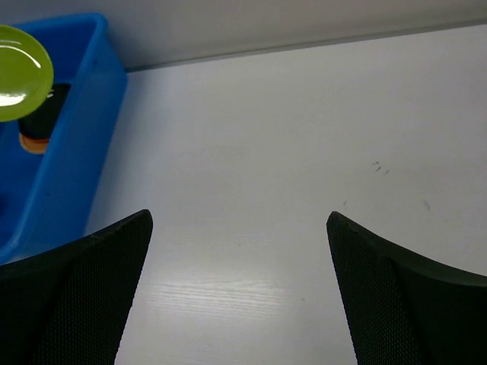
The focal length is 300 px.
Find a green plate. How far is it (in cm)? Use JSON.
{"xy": [26, 65], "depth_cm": 46.1}
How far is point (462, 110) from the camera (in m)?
0.499
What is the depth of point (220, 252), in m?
0.484
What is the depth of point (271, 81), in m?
0.617
